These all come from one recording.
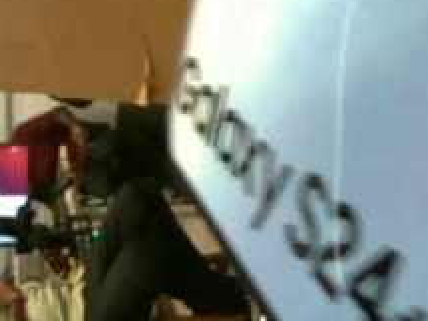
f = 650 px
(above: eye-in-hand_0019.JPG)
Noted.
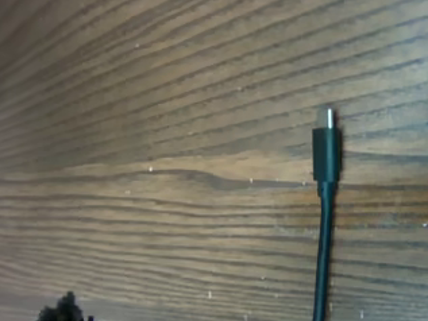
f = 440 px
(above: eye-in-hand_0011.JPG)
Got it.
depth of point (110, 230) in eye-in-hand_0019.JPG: 6 ft
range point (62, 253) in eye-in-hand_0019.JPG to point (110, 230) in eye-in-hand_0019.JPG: 2 ft
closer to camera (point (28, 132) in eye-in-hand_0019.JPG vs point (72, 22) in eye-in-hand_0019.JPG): point (72, 22) in eye-in-hand_0019.JPG
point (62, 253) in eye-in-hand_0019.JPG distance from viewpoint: 8 ft
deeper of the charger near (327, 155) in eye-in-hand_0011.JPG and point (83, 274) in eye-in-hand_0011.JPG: point (83, 274) in eye-in-hand_0011.JPG
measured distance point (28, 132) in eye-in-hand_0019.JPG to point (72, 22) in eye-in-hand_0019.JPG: 7 ft
